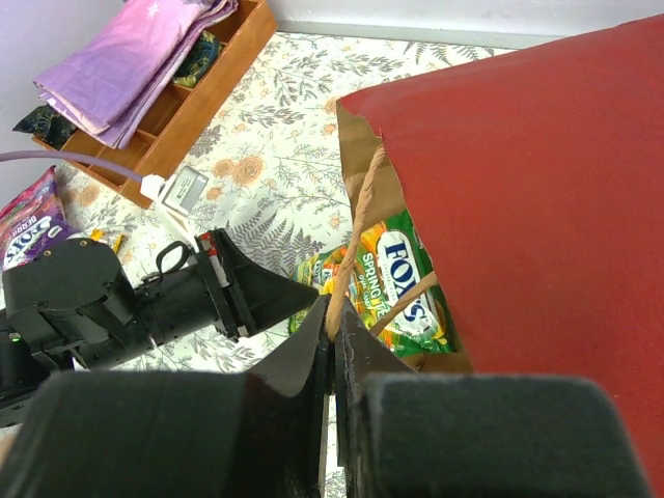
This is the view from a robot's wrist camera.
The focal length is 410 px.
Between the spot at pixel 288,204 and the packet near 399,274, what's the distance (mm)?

Going straight from the spot at pixel 288,204 to the packet near 399,274 covers 186 millimetres.

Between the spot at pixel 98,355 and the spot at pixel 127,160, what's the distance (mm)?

Going straight from the spot at pixel 98,355 to the spot at pixel 127,160 covers 375 millimetres.

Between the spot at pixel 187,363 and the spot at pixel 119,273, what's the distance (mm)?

Going straight from the spot at pixel 187,363 to the spot at pixel 119,273 covers 212 millimetres.

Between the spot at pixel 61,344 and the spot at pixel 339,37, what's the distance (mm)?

Going straight from the spot at pixel 61,344 to the spot at pixel 339,37 covers 511 millimetres.

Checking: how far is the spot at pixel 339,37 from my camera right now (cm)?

From where the picture was taken, the spot at pixel 339,37 is about 57.2 centimetres away.

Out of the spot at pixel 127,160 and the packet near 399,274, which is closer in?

In the comparison between the spot at pixel 127,160 and the packet near 399,274, the closer to the camera is the packet near 399,274.

